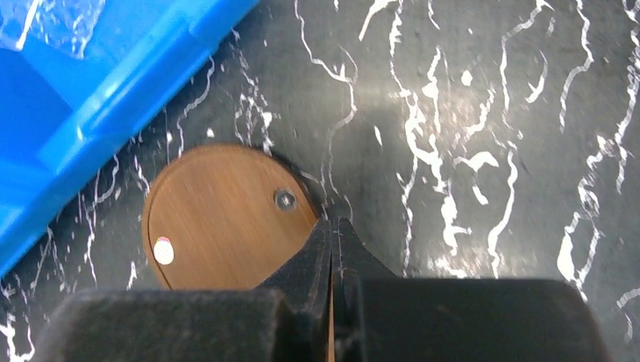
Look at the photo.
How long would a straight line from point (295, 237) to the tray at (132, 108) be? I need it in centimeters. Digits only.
10.7
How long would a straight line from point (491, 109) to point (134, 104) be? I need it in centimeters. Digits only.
19.3
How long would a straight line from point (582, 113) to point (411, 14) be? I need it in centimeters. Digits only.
11.1
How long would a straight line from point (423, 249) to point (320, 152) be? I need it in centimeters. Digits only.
8.6
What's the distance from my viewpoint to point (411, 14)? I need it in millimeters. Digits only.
211
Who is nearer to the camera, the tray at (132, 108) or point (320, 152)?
tray at (132, 108)
